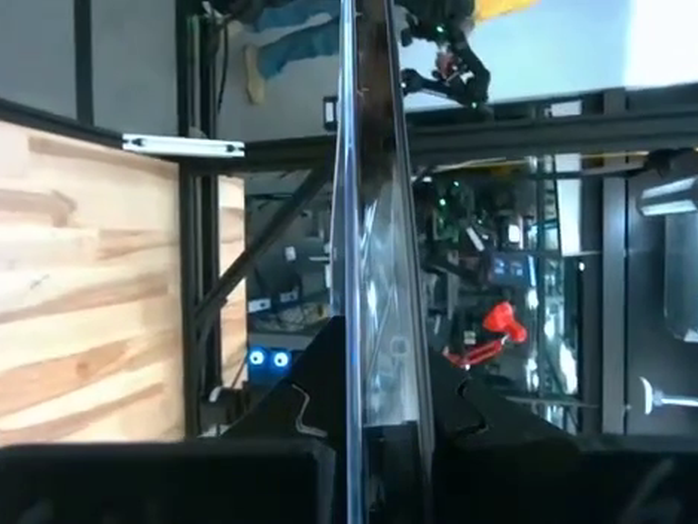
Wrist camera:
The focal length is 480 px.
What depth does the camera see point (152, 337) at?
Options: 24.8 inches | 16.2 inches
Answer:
24.8 inches
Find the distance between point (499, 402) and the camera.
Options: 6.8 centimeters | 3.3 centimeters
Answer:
6.8 centimeters
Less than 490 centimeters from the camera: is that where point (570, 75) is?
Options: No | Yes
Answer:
Yes
